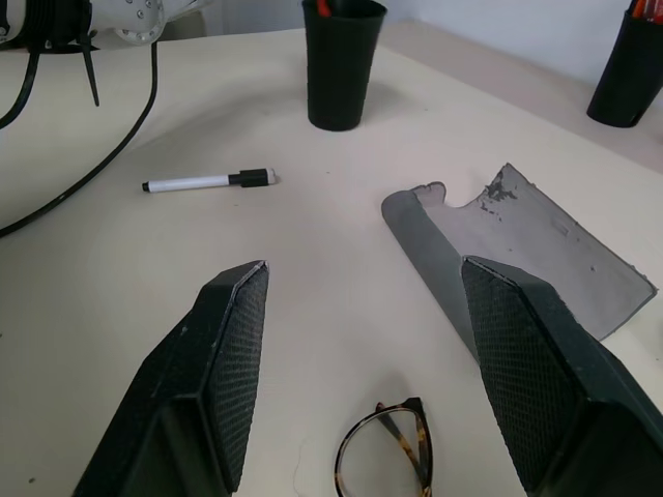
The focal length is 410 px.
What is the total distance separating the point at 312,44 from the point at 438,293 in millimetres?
265

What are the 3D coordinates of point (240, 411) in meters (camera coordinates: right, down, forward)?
(-0.016, 0.030, 0.074)

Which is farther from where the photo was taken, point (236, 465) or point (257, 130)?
point (257, 130)

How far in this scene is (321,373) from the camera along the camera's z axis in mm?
224

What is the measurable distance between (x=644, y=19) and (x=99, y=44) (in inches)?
20.97

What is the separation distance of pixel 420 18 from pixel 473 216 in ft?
2.134

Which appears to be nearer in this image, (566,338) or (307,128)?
(566,338)

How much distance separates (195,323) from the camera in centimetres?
7.0

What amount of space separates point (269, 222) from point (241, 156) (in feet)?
0.331

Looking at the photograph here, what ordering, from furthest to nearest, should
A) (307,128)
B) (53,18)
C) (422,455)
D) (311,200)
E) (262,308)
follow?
(307,128)
(311,200)
(53,18)
(422,455)
(262,308)

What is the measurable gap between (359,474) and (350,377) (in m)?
0.050

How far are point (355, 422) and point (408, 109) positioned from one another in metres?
0.393

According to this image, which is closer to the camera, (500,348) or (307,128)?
(500,348)

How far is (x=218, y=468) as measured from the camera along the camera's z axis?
0.066 meters

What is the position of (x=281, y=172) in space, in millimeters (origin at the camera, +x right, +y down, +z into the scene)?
(-44, -68, 370)

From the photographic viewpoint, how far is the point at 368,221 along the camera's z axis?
0.326 metres

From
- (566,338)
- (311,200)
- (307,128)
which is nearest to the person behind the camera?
(566,338)

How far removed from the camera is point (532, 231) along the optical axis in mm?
303

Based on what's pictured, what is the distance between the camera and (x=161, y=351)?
6.5cm

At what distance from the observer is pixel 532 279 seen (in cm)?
8.0

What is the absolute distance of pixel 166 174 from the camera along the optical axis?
357 millimetres

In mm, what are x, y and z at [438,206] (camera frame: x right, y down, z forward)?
(90, -34, 343)

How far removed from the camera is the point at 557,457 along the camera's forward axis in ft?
0.204
